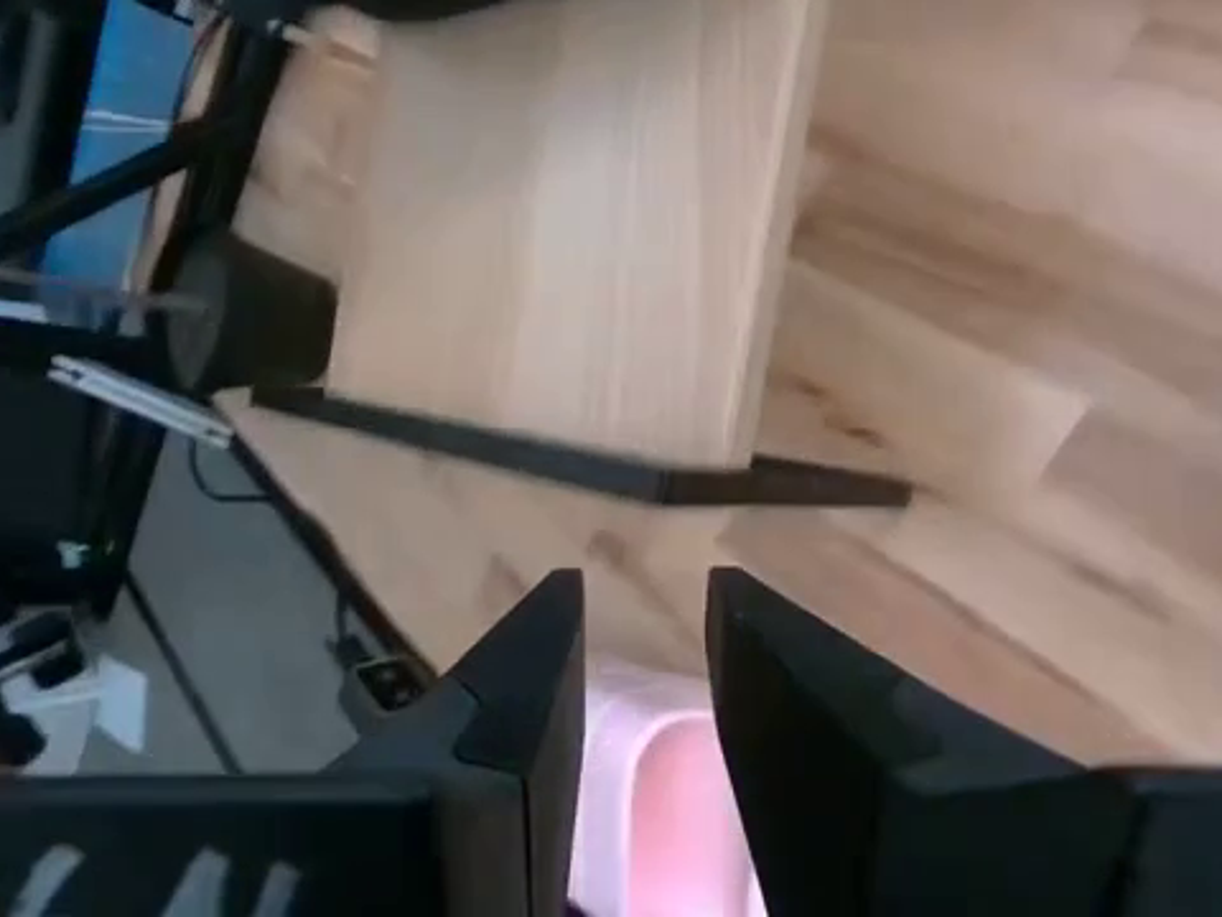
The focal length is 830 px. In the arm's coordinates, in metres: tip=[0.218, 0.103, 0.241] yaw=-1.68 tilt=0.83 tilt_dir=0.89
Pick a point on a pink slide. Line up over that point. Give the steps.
Pink slide: at (663, 790)
Where the gripper would land: (1090, 544)
Error right in the image ≈ -0.141 m
Error up in the image ≈ -0.102 m
Image right, in the arm's axes = (cos(yaw), sin(yaw)) = (cos(-1.68), sin(-1.68)) = (-0.109, -0.994)
Image up, in the arm's axes = (-sin(yaw), cos(yaw)) = (0.994, -0.109)
Move = error right × image right + error up × image up = -0.141 × (-0.109, -0.994) + (-0.102) × (0.994, -0.109) = (-0.086, 0.151) m
Target = tip + move = (0.218, 0.103) + (-0.086, 0.151) = (0.132, 0.254) m
Distance to move = √((-0.086)² + 0.151²) = 0.174 m
Lined up before moving (within 0.02 m)? 0.174 ≥ 0.02, so no
